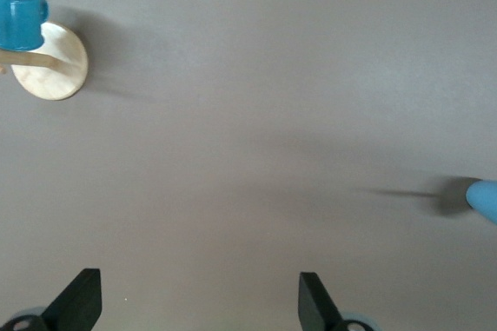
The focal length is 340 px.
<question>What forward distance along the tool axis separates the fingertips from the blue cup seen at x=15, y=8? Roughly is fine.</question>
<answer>0.28 metres.</answer>
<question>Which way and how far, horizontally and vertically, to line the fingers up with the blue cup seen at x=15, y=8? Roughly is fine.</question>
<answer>0.25 metres left; 0.24 metres up.</answer>
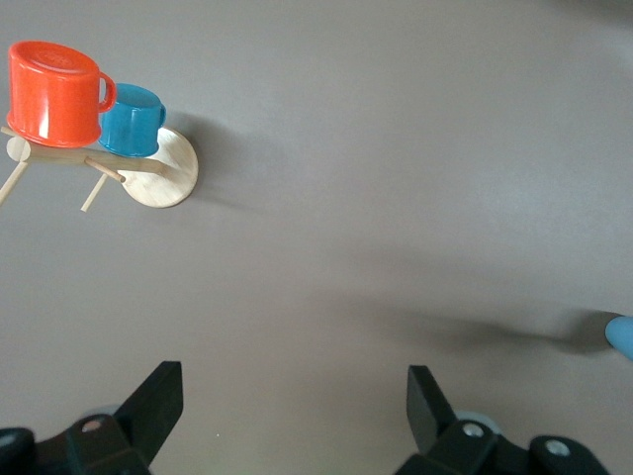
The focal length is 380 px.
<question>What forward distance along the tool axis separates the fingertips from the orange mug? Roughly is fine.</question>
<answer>0.18 metres.</answer>
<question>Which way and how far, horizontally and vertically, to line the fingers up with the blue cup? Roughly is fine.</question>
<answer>0.22 metres left; 0.18 metres up.</answer>
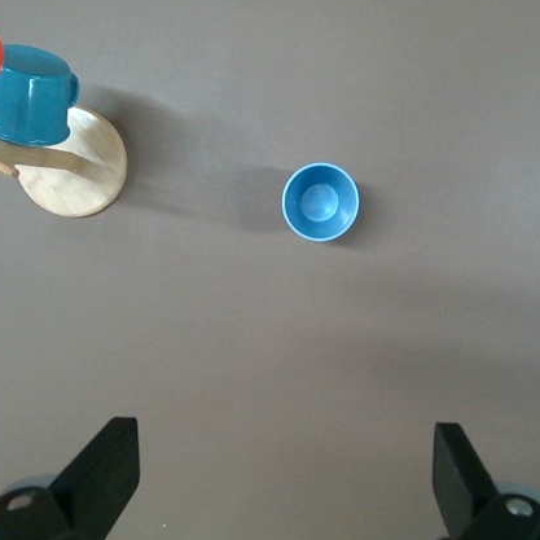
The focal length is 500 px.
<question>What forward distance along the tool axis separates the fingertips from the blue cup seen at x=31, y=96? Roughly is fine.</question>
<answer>0.30 metres.</answer>
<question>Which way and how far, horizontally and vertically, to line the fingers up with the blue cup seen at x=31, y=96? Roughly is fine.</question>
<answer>0.25 metres left; 0.18 metres up.</answer>
